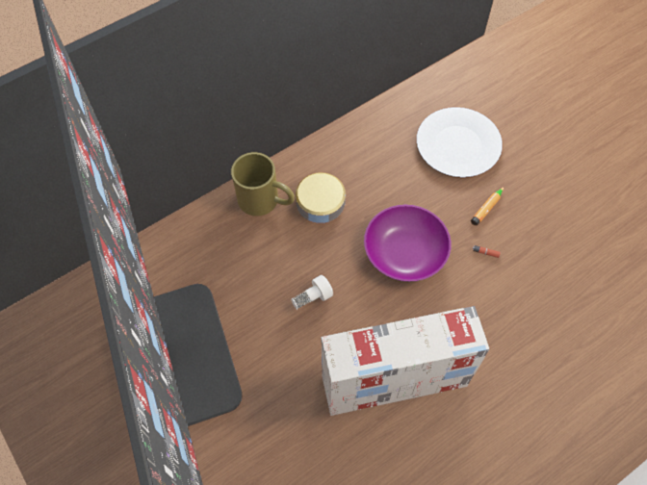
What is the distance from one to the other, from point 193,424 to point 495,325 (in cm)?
49.2

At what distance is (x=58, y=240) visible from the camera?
158.4cm

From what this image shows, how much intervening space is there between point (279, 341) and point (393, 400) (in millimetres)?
199

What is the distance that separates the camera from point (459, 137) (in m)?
1.296

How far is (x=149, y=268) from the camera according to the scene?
3.862 ft

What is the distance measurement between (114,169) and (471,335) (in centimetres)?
56.5

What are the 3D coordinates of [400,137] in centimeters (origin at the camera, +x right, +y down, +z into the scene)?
(14.0, -19.3, 130.1)

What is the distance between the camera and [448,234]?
116.8cm

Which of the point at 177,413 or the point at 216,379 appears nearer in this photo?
the point at 177,413

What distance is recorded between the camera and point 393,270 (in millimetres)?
1164

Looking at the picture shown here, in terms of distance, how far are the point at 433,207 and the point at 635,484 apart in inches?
21.26

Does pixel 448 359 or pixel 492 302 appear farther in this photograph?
pixel 492 302

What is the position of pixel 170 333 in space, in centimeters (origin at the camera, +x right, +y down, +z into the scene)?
(-23.9, 14.3, 111.3)

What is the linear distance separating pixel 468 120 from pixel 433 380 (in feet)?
1.724

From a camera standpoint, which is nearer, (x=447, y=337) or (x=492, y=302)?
(x=447, y=337)

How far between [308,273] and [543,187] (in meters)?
0.445

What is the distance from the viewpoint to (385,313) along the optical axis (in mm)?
1138

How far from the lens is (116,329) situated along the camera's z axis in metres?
0.631

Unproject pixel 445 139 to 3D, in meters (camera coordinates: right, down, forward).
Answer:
(0.222, -0.189, 1.294)

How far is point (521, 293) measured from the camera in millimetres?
1153

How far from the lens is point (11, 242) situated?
1.494 meters
